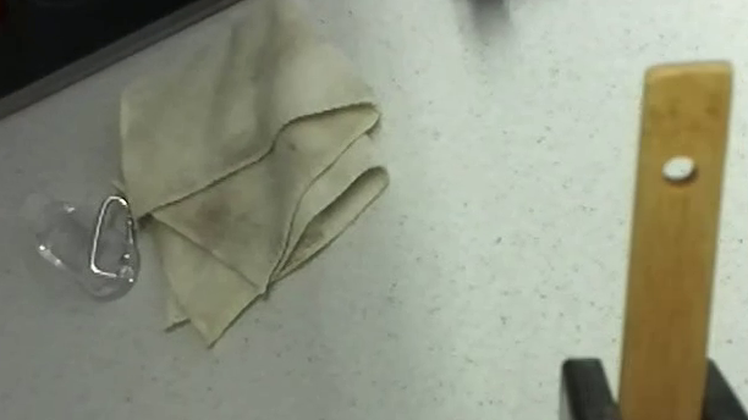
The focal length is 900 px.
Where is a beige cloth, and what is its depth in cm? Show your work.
Location: (256, 176)
Opposite edges: (152, 230), (355, 71)
Size in pixels = sqrt((355 - 152)^2 + (230 - 71)^2) = 258 px
Actual size: about 14.4 cm
Distance from the camera = focal length * actual size / size in pixels = 900 * 14.4 / 258 = 50.2 cm
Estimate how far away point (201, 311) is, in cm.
46.5
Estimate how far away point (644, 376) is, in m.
0.141
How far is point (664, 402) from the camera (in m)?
0.141
